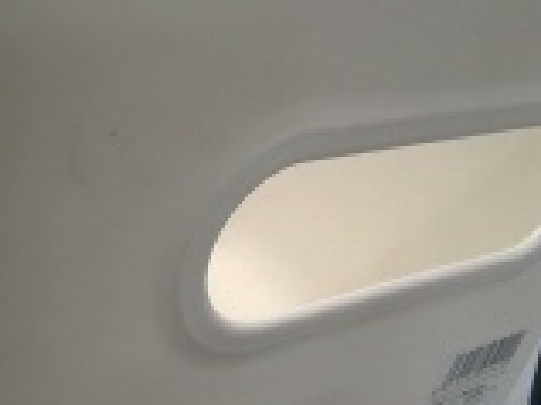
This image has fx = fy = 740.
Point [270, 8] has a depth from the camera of 8.8cm.
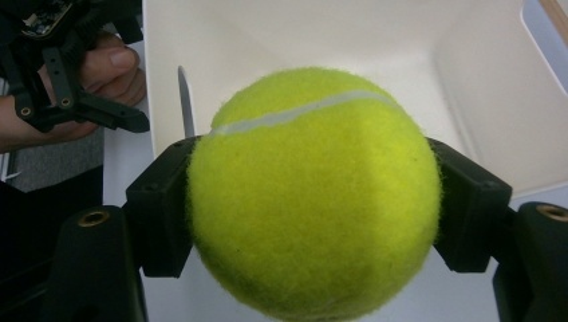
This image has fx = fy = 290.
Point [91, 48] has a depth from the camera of 23.9cm.
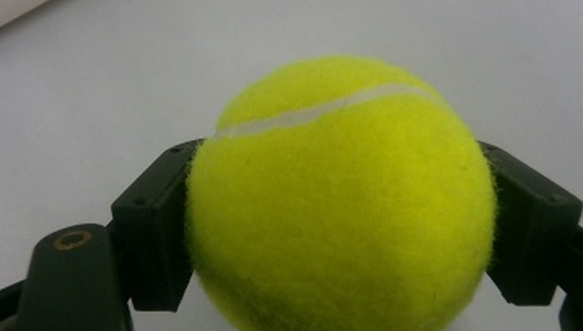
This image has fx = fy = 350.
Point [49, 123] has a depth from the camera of 15.4cm.
